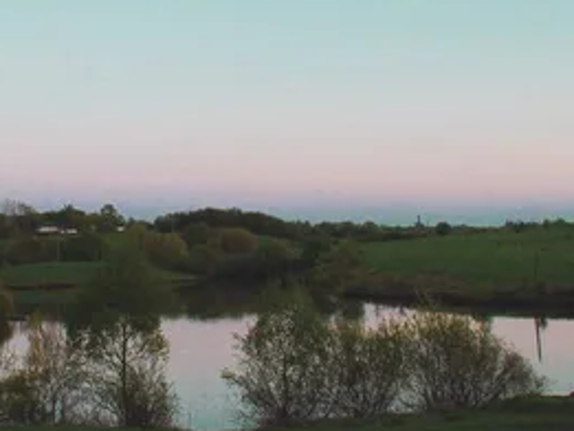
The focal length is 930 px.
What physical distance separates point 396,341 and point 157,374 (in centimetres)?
1354

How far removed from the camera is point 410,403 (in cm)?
4828

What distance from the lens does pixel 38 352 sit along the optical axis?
170 feet

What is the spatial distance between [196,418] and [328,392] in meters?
7.03

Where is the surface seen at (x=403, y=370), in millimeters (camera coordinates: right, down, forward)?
(6007, 7955, 48103)

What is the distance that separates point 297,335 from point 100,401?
1166 centimetres

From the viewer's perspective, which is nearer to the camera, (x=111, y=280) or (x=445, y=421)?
(x=445, y=421)

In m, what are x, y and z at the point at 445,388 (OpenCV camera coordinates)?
(8.06, 8.75, 47.56)

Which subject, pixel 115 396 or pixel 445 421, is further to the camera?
pixel 115 396

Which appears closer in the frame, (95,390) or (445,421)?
(445,421)

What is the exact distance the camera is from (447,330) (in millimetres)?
47798

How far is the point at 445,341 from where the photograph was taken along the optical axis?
47.6 meters

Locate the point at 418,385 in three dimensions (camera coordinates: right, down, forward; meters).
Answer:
(6.81, 8.76, 48.23)

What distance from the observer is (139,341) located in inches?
2061

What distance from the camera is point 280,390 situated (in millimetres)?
48331

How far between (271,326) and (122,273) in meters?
10.1

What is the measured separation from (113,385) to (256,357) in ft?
27.1

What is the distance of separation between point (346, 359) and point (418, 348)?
380 cm

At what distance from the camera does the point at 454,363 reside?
4731 cm

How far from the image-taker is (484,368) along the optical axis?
154 feet

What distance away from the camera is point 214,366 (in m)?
64.3
